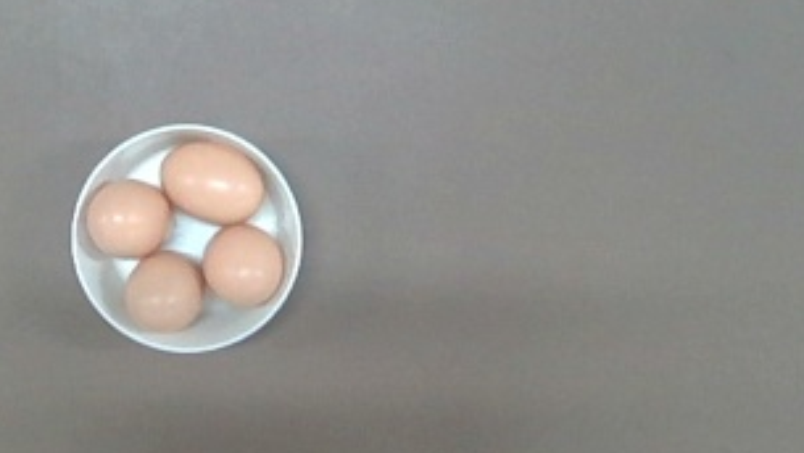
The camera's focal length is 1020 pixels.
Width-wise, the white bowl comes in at 12 cm.
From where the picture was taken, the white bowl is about 55 cm away.
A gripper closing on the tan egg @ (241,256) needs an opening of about 4 cm.
